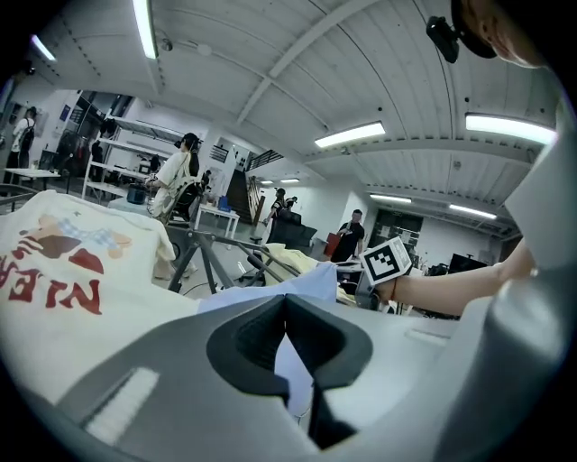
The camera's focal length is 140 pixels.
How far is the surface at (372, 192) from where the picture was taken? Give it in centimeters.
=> Estimated at 380.1 centimeters.
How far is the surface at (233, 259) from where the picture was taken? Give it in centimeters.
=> Estimated at 236.9 centimeters.
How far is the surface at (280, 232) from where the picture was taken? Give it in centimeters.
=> Estimated at 193.4 centimeters.
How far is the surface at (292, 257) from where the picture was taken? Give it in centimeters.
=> Estimated at 58.4 centimeters.
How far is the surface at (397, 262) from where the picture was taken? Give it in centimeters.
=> Estimated at 20.0 centimeters.
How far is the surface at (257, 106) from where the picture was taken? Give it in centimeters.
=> Estimated at 204.3 centimeters.
